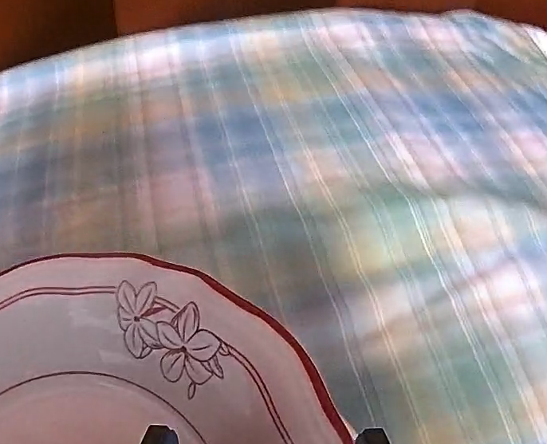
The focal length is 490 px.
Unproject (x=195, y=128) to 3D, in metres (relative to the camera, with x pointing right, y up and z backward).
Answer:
(-0.063, 0.078, -0.401)

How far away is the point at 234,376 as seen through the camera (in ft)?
0.381

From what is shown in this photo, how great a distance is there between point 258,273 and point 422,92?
0.264m

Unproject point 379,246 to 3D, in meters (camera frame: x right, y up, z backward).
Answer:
(0.070, -0.015, -0.322)

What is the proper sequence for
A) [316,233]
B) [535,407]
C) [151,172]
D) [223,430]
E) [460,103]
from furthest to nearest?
[460,103], [151,172], [316,233], [535,407], [223,430]

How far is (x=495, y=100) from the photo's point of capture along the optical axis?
45.4 centimetres

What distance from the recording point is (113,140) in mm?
392

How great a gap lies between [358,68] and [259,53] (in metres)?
0.098

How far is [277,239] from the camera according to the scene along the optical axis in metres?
0.325

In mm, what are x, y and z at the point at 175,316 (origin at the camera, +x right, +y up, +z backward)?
(-26, -25, -126)

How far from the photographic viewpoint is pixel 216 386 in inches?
4.63

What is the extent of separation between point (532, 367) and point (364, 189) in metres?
0.171

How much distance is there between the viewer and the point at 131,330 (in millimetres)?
129

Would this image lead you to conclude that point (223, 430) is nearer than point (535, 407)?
Yes

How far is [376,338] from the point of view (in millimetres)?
280

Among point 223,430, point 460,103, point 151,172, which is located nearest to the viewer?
point 223,430

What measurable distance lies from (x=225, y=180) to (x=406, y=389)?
0.195 metres

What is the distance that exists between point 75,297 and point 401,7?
53.2 centimetres

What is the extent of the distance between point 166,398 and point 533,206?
1.086 feet

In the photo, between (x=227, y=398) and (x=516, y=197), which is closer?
(x=227, y=398)

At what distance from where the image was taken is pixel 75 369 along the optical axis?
0.131 m

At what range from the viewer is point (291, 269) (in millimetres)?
310

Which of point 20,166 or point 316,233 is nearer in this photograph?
point 316,233
